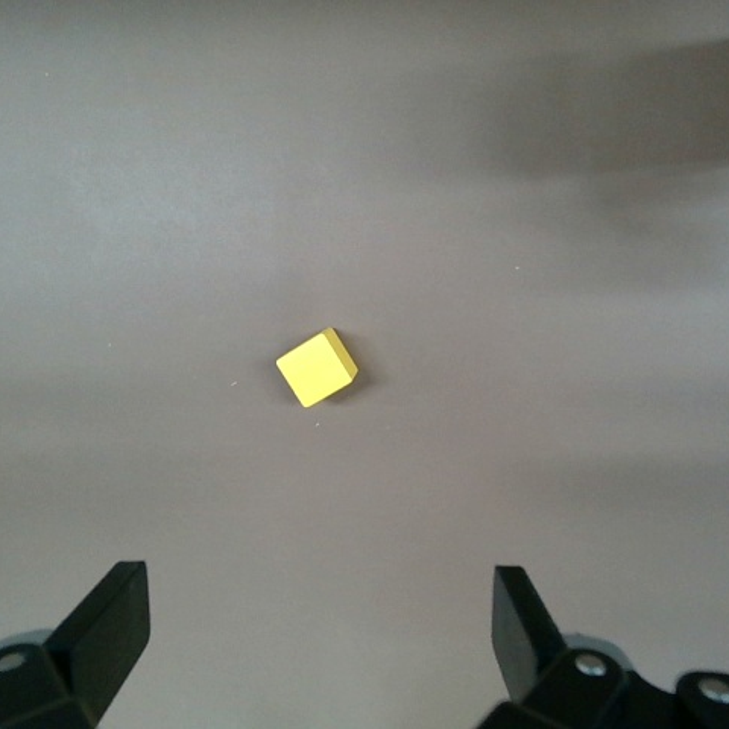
<question>What's the end-effector-frame vertical offset between the gripper's line and the yellow block?</question>
<answer>up: 1.9 cm</answer>
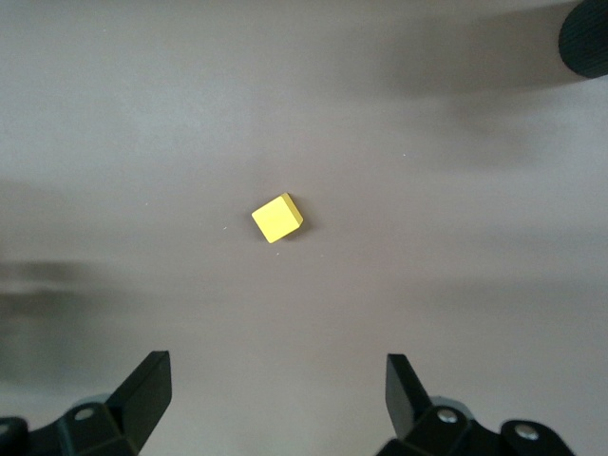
<question>What's the end-effector-frame vertical offset between the gripper's line and the yellow block?</question>
<answer>up: 3.6 cm</answer>
